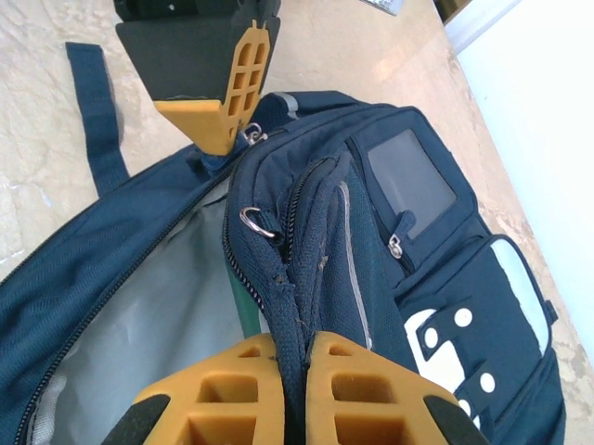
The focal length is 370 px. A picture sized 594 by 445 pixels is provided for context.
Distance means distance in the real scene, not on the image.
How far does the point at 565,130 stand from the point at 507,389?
0.409 metres

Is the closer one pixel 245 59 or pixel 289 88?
pixel 245 59

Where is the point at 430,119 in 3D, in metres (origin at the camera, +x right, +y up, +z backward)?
(0.180, 0.135, -0.485)

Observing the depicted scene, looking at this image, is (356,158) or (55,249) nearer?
(55,249)

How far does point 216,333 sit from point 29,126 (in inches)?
7.75

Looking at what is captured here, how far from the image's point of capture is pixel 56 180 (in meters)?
0.252

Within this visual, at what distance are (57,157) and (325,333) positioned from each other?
0.831 ft

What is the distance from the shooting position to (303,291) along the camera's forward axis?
0.290 feet

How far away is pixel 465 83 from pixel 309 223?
0.563 meters

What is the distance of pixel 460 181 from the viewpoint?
0.340 m

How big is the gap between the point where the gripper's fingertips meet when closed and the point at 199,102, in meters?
0.118

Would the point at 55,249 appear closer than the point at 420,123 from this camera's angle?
Yes

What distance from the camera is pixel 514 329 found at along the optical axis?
1.014ft

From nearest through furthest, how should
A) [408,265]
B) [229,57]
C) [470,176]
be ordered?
[229,57], [408,265], [470,176]

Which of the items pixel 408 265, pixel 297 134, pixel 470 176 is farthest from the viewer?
pixel 470 176

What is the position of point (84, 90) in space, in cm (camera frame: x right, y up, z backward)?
(-16.1, 10.0, -27.9)

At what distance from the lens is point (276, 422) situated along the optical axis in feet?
0.183

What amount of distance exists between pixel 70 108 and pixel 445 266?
0.316 m

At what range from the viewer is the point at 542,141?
0.540m

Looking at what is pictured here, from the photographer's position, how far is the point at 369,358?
77 mm

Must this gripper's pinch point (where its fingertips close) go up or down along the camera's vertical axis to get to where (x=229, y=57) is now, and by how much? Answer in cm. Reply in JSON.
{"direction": "up", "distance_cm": 10.1}

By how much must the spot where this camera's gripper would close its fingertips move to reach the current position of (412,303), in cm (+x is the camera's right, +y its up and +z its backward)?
(8.6, -2.8, -17.6)

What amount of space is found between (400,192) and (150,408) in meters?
0.264

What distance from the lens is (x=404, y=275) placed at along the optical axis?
277mm

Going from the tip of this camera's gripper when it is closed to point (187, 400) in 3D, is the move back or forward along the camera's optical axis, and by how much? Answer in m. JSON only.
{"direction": "back", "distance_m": 0.032}

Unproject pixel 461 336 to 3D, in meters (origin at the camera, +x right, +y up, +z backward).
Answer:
(0.129, -0.090, -0.281)

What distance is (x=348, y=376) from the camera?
7.1 cm
